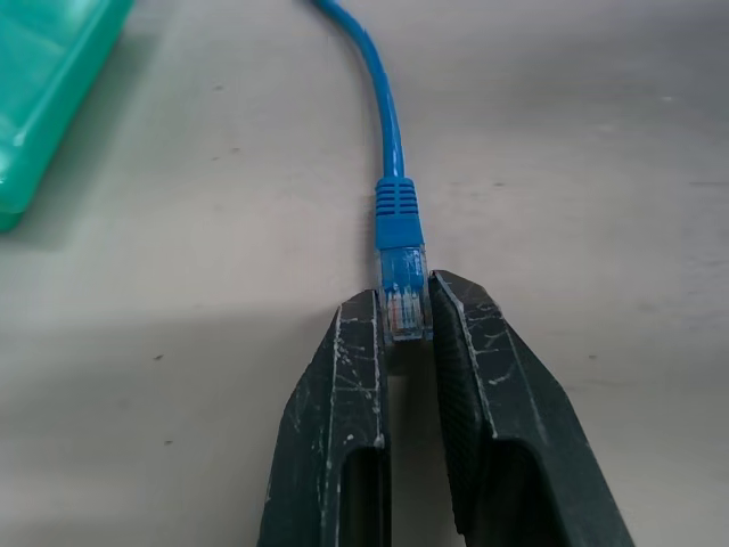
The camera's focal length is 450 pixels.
Which of the surface at [471, 312] and the surface at [41, 149] is at the front, depth-wise?
(A) the surface at [41, 149]
(B) the surface at [471, 312]
Answer: (B)
Which of the surface at [662, 378] and the surface at [489, 194] is at the front, depth-wise?
(A) the surface at [489, 194]
(B) the surface at [662, 378]
Answer: (B)
Which of the surface at [254, 349] and the surface at [469, 357] is at the front, depth-wise?
(A) the surface at [254, 349]
(B) the surface at [469, 357]
Answer: (B)
How much distance separates the camera from the surface at [66, 220]?
(A) 44 cm
(B) 23 cm
(C) 6 cm
(D) 12 cm
Answer: (D)
